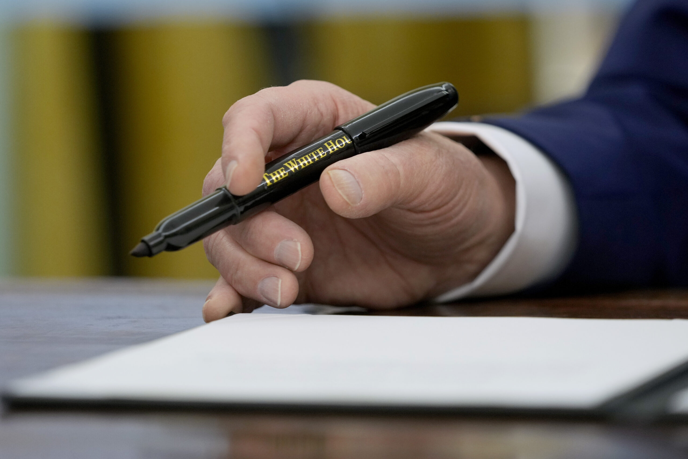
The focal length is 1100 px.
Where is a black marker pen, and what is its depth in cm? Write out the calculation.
Position in the image: (303, 168)
Edges: (133, 253), (455, 88)
Span in pixels = sqrt((455 - 133)**2 + (253 - 88)**2) = 362 px
True span ~ 13.3 cm
Distance = focal length * true span / span in pixels = 1100 * 13.3 / 362 = 40.4 cm
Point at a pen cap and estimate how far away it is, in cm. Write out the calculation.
Position in the image: (402, 116)
Edges: (352, 138), (457, 93)
Span in pixels = sqrt((457 - 352)**2 + (138 - 93)**2) = 114 px
True span ~ 4.4 cm
Distance = focal length * true span / span in pixels = 1100 * 4.4 / 114 = 42.5 cm
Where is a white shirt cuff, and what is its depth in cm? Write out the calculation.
Position in the image: (532, 217)
Edges: (515, 134), (530, 285)
Span in pixels = sqrt((530 - 515)**2 + (285 - 134)**2) = 152 px
True span ~ 7.0 cm
Distance = focal length * true span / span in pixels = 1100 * 7.0 / 152 = 50.7 cm
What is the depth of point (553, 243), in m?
0.510
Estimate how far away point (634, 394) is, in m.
0.270
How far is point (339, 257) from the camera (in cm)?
46.8
